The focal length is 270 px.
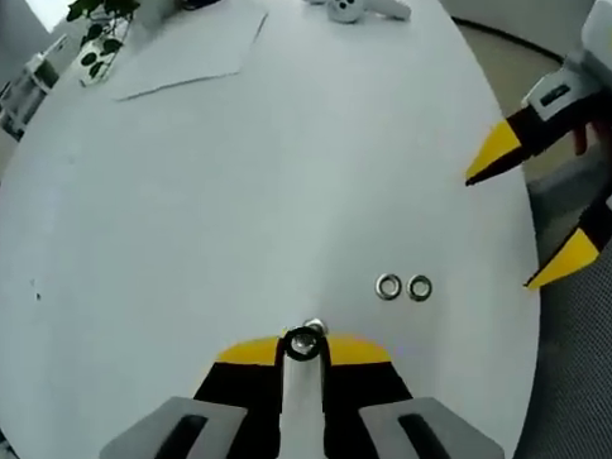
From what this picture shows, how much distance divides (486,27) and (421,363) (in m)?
2.543

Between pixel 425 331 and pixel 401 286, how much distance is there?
0.133 feet

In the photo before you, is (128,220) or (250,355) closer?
(250,355)

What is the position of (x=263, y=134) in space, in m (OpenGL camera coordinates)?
(-0.042, 0.095, -0.254)

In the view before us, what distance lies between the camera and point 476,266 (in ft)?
0.607

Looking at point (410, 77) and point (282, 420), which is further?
point (410, 77)

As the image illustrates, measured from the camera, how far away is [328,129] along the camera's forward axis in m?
0.246

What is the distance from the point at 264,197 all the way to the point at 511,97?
1681 millimetres

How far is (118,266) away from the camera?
228 millimetres

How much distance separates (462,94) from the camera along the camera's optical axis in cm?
24.3

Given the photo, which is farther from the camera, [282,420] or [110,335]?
[110,335]

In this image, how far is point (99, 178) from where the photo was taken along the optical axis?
27.6 cm

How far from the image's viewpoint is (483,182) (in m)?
0.206

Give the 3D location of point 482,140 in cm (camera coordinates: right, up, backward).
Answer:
(18.2, 8.8, -22.1)

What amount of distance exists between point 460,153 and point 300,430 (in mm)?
277

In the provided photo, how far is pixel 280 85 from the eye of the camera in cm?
27.7

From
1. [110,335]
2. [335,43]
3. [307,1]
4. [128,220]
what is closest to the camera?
[110,335]

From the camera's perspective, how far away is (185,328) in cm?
19.9

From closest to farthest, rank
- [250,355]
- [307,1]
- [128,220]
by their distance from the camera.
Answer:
[250,355] → [128,220] → [307,1]

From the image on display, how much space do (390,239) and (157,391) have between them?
9.55 inches

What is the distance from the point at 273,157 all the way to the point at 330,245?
0.100m

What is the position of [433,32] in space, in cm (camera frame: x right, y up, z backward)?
(19.8, 29.7, -29.2)

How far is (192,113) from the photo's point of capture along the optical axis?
0.284m
